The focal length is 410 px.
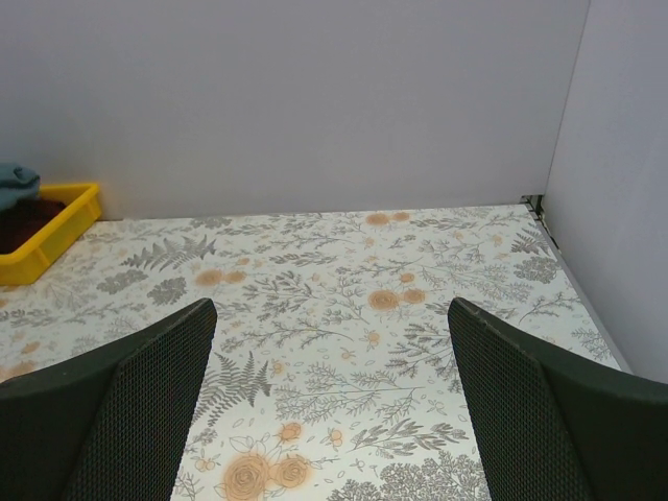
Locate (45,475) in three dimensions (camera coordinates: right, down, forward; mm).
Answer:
(-46, 35, 65)

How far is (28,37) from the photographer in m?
0.639

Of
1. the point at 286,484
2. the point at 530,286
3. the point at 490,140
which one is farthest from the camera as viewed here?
the point at 490,140

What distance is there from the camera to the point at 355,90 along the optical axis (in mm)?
644

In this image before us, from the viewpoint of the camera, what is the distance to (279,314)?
0.532 meters

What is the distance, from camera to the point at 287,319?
0.523 meters

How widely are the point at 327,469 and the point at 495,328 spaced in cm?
31.0

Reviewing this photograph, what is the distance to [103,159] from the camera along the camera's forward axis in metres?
0.752

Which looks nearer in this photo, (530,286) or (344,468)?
(344,468)

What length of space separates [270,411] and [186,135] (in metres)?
0.509

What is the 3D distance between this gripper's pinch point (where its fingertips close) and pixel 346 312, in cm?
37.9

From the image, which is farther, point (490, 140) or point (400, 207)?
point (400, 207)

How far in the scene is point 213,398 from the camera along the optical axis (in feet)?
1.435

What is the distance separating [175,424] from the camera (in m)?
0.113

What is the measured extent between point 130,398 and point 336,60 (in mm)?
628

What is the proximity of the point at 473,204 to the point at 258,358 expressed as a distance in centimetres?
48.1

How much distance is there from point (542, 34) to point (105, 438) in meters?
0.700

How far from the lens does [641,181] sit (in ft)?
1.466

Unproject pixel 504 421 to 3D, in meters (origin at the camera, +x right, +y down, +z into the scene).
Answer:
(0.042, 0.041, 0.100)

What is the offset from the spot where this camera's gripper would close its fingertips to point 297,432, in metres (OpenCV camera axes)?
(-0.034, 0.153, 0.247)

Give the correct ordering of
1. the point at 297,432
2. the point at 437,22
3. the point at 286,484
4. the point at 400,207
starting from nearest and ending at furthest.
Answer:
1. the point at 286,484
2. the point at 297,432
3. the point at 437,22
4. the point at 400,207

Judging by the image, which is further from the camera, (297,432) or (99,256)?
(99,256)

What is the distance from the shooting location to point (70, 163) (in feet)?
2.502

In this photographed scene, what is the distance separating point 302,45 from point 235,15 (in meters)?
0.105

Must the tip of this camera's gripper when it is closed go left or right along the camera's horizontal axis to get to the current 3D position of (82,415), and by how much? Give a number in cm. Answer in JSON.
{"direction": "left", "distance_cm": 4.4}

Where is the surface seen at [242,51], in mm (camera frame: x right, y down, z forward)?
(-141, -313, 626)

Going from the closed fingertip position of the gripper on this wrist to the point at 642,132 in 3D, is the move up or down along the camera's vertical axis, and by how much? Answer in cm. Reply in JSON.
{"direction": "up", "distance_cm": 15.5}
